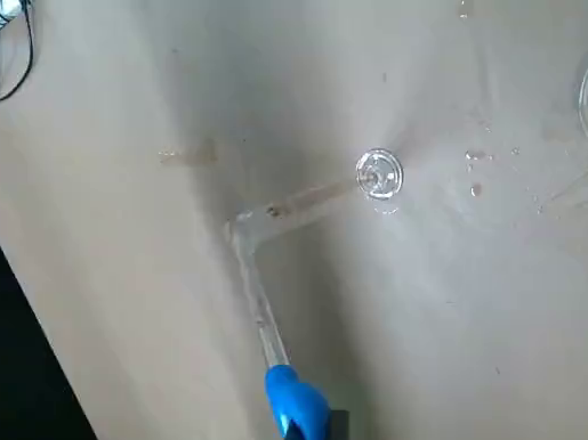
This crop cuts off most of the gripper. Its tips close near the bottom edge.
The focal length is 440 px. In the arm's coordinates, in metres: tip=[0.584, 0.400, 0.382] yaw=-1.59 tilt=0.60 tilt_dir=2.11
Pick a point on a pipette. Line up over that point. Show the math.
Pipette: pixel (279, 376)
Spot straight below the gripper: (526, 194)
Error right in the image: about -0.013 m
Error up in the image: about 0.022 m (measured in the arm's xy plane; from this camera angle, the point appears below the landing spot)
Image right, in the arm's axes = (cos(yaw), sin(yaw)) = (cos(-1.59), sin(-1.59)) = (-0.019, -1.000)
Image up, in the arm's axes = (-sin(yaw), cos(yaw)) = (1.000, -0.019)
Move = error right * image right + error up * image up = -0.013 * (-0.019, -1.000) + 0.022 * (1.000, -0.019) = (0.022, 0.013) m
New position = tip + move = (0.584, 0.400) + (0.022, 0.013) = (0.606, 0.413) m
Distance to move = sqrt(0.022^2 + 0.013^2) = 0.026 m
Lined up already (within 0.02 m)? 0.026 >= 0.02, so no
